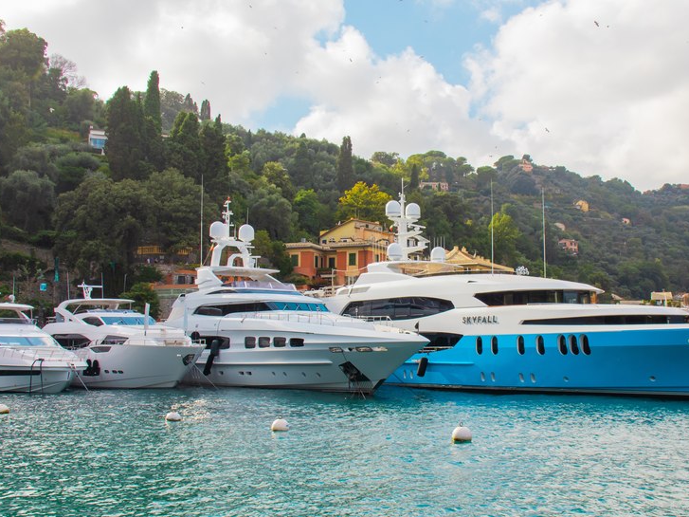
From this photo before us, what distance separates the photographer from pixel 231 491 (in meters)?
12.9

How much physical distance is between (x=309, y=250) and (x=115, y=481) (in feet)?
155

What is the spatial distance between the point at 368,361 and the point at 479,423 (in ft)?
20.9

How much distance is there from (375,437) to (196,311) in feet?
53.0

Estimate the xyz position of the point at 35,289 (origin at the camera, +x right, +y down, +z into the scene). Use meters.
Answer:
(-20.45, 2.08, 50.23)

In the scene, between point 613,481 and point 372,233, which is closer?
point 613,481

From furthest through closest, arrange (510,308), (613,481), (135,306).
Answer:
(135,306) → (510,308) → (613,481)

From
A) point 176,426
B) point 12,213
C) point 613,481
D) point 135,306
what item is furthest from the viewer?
point 12,213

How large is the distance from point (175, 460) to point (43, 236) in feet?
144

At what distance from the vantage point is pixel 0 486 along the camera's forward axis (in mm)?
13452

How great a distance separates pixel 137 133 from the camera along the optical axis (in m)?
61.4

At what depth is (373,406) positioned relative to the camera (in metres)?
23.3

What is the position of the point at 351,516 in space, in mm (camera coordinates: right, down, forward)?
(107, 3984, 11397)

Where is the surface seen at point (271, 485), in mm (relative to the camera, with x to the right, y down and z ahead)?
(-1299, 4055, 13289)

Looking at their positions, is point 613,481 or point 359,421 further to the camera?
point 359,421

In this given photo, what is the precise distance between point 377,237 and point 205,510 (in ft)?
174

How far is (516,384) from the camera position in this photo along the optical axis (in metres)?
26.3

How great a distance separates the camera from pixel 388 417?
68.4 ft

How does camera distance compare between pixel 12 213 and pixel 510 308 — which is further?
pixel 12 213

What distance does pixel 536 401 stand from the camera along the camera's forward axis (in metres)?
24.1

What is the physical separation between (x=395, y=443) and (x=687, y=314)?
539 inches

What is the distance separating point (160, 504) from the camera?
12.2 meters

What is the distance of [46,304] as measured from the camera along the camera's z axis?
49.8 m
